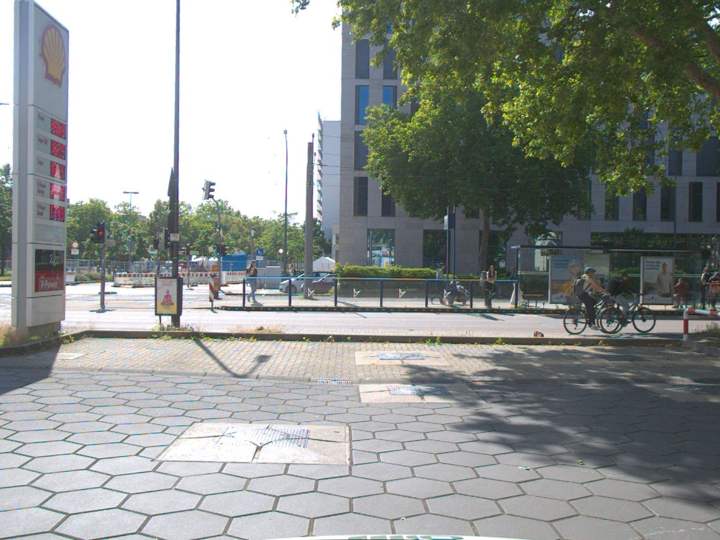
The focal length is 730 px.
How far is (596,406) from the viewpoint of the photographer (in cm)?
870

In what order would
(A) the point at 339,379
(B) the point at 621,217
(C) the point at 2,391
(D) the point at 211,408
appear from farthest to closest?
(B) the point at 621,217 → (A) the point at 339,379 → (C) the point at 2,391 → (D) the point at 211,408

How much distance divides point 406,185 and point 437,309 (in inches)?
1000

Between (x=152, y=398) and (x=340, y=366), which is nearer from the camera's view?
(x=152, y=398)

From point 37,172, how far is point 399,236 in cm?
5234

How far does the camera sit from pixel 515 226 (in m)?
65.1

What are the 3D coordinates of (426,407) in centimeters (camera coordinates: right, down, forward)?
(79, 155, 863)

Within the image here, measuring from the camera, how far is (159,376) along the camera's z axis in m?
10.3

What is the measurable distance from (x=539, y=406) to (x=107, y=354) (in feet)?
24.0

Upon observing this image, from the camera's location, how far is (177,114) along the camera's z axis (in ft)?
59.6

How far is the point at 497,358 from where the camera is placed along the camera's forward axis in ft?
41.3

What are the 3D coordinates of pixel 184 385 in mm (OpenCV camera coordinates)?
(-2275, 1429, 9449)

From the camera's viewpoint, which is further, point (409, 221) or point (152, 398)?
point (409, 221)

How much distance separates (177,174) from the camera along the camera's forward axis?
59.7 feet

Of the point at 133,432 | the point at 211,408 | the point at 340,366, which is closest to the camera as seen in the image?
the point at 133,432

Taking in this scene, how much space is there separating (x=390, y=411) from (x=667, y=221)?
6309 cm

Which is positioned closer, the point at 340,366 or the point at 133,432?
the point at 133,432

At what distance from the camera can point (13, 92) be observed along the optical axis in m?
13.4

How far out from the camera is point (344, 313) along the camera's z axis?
27098 millimetres

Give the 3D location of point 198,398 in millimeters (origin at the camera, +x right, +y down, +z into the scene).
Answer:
(-1946, 1473, 8770)

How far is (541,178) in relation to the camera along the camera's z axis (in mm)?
48190

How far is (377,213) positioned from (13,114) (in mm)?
52347

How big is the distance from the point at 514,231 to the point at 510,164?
16612mm
